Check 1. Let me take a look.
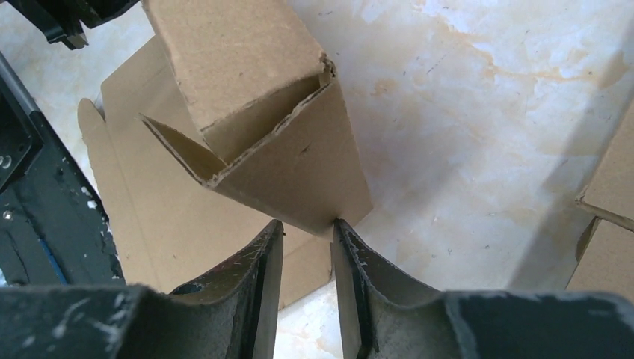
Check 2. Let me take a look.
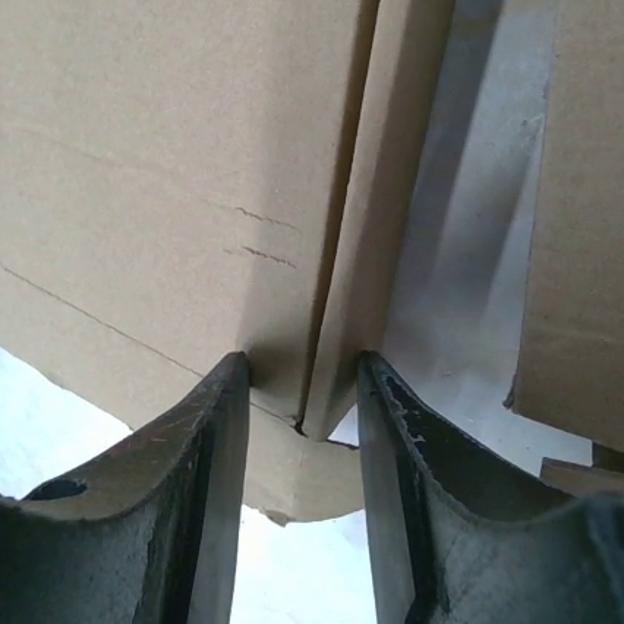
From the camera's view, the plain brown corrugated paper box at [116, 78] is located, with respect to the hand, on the left.
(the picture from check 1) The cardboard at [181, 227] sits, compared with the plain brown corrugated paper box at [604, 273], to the left in the photo.
